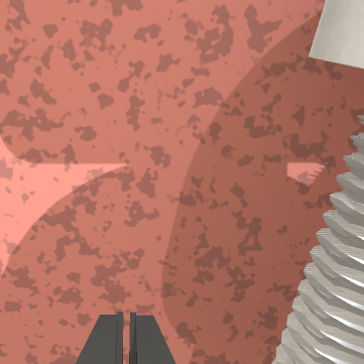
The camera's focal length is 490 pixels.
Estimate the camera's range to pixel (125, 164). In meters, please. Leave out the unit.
0.089
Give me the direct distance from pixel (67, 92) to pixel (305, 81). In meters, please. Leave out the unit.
0.041
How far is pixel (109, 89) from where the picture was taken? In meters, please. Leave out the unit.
0.084
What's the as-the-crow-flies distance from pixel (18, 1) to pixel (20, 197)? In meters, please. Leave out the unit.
0.034
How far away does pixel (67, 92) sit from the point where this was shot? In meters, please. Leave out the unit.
0.084
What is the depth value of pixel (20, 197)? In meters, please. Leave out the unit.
0.089
